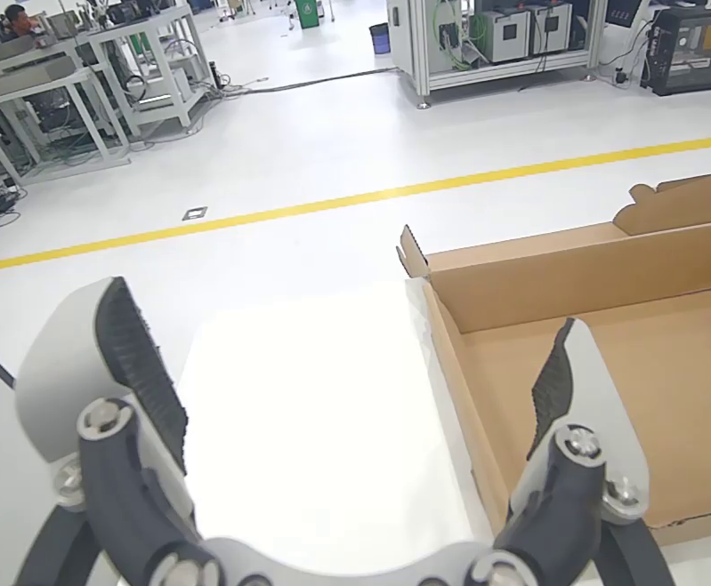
Operator: how far apart the surface at (331,14) and the surface at (235,116)
(A) 6.22 meters
(B) 1.76 meters
(C) 3.31 meters
Robot: C
Operator: Judging from the image, how far is the surface at (145,104) from the surface at (638,547)?
(A) 2.74 meters
(B) 4.08 meters
Robot: B
Operator: What's the depth to the surface at (235,116)?
(A) 3.51 meters
(B) 5.73 meters
Robot: A
Operator: Roughly how much farther back than the surface at (232,231) is the surface at (145,104)?
(A) 0.65 meters
(B) 2.68 meters
(C) 1.32 meters
Robot: C
Operator: What's the camera's distance to the surface at (638,547)?
(A) 0.03 meters
(B) 0.05 meters
(C) 0.02 meters
(D) 0.07 meters
Robot: D
Operator: Does the camera see the surface at (149,225) from a shorter distance than the surface at (555,76)?
(A) No
(B) Yes
Robot: B
Operator: Depth reading at the surface at (331,14)?
(A) 5.76 meters
(B) 12.42 meters
Robot: A
Operator: Roughly how far is the surface at (232,231) from the surface at (555,76) in the actual scene?
(A) 2.52 meters
(B) 9.07 meters
(C) 4.79 meters
Robot: A
